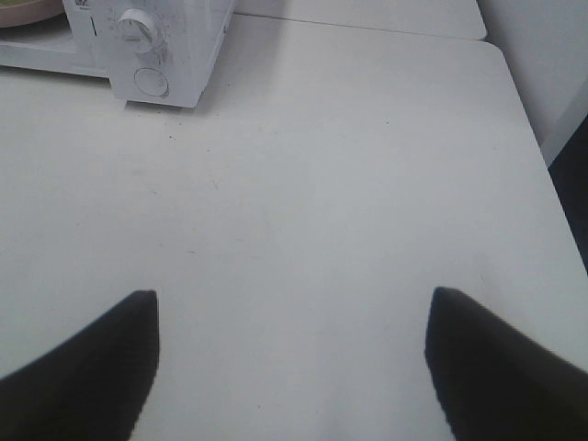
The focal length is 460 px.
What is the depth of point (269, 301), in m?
0.380
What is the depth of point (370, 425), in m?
0.323
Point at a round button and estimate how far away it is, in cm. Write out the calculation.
Location: (150, 80)
Endpoints: (135, 82), (167, 82)
Span in the image = 167 - 135 = 32 px
Real span ≈ 3.5 cm
Distance from the camera = focal length × real span / span in the image = 460 × 3.5 / 32 = 50.3 cm
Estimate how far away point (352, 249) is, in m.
0.419
